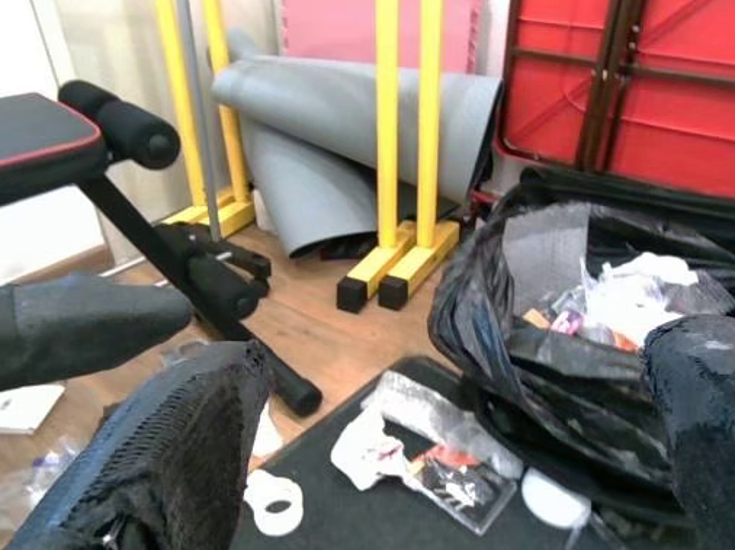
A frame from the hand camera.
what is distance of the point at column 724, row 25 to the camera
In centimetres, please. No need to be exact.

Approx. 91 centimetres

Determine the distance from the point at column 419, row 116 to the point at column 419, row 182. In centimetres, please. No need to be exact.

Approx. 13 centimetres

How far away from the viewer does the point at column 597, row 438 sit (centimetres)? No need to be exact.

Approx. 67 centimetres

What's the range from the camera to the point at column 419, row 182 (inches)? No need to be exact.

Approx. 45 inches

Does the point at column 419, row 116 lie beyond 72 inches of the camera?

No

